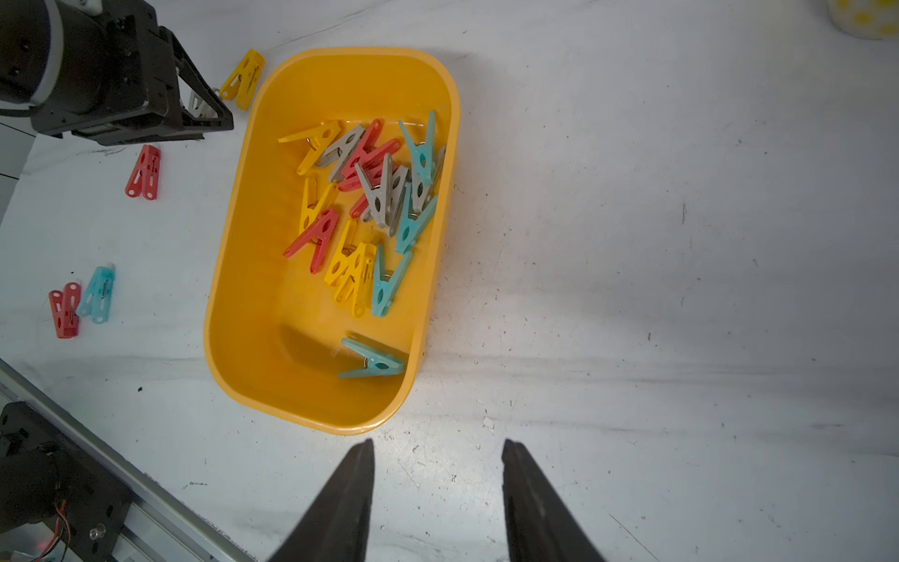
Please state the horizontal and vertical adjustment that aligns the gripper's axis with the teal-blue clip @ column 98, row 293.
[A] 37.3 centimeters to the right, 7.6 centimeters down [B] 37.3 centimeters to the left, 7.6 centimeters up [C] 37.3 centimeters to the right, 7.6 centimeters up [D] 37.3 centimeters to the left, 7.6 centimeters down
D
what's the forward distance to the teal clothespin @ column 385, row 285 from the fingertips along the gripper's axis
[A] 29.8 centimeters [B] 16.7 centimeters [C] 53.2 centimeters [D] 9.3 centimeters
B
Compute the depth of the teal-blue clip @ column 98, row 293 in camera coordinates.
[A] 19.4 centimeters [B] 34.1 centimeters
B
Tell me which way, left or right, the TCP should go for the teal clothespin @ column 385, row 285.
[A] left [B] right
A
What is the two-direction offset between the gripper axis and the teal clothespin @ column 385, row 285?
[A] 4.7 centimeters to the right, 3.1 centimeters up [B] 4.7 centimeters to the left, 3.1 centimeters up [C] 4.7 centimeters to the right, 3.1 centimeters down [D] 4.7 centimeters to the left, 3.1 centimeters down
D
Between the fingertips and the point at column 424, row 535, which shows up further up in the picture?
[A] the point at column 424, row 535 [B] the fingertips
B
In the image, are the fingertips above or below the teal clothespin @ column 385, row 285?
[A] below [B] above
A
